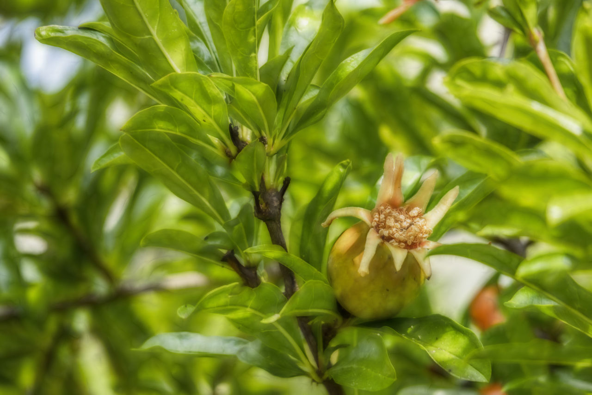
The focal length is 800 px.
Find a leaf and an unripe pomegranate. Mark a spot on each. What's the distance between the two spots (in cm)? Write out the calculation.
Leaf: at (347, 78), depth ≈ 24.2 cm
Unripe pomegranate: at (385, 247), depth ≈ 25.1 cm
Offset across the image ≈ 5.3 cm
Depth offset = 25.1 − 24.2 = 0.9 cm
Total distance = √(offset across the image² + depth offset²) = √(5.3² + 0.9²) = 5.4 cm
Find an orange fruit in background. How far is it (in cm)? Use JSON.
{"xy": [486, 308], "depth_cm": 41.7}
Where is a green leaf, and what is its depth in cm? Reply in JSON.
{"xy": [442, 344], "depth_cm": 24.5}
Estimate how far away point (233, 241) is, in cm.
26.4
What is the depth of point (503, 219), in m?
0.27
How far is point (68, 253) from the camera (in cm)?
44.7
